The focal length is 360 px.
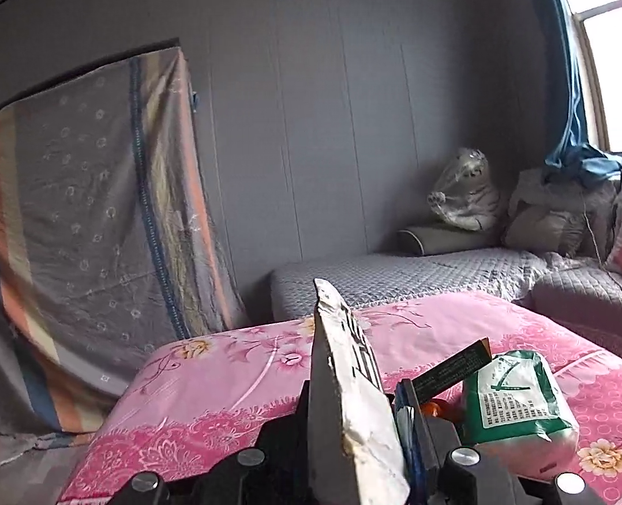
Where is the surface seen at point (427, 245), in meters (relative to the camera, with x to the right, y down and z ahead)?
(0.632, -0.044, 1.863)

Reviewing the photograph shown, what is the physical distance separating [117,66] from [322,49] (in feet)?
3.97

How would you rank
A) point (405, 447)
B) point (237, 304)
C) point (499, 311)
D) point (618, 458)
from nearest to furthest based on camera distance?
point (405, 447) < point (618, 458) < point (499, 311) < point (237, 304)

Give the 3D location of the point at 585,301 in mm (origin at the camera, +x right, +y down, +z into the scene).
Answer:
(895, 133, 901)

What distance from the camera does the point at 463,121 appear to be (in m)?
2.16

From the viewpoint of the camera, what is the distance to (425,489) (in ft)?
0.21

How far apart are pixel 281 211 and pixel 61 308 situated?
127.7 centimetres

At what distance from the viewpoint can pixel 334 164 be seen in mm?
2035

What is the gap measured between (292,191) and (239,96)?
2.141 ft

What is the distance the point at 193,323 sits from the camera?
142.9cm

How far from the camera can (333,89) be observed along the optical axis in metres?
1.98

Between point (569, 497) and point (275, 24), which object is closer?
point (569, 497)

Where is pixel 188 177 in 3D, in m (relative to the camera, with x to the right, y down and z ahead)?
(-0.511, -0.317, 1.395)

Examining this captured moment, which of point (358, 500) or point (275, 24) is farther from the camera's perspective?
point (275, 24)

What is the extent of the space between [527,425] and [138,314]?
148.1cm

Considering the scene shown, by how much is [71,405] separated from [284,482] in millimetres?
1793

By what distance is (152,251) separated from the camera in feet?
4.50

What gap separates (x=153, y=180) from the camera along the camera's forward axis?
134.9 cm

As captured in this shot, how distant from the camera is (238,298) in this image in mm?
1636

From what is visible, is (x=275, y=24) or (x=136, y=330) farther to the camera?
(x=275, y=24)

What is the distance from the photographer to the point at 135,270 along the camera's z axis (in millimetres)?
1363

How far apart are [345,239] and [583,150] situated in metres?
1.51

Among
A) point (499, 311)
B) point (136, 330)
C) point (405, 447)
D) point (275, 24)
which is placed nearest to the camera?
point (405, 447)
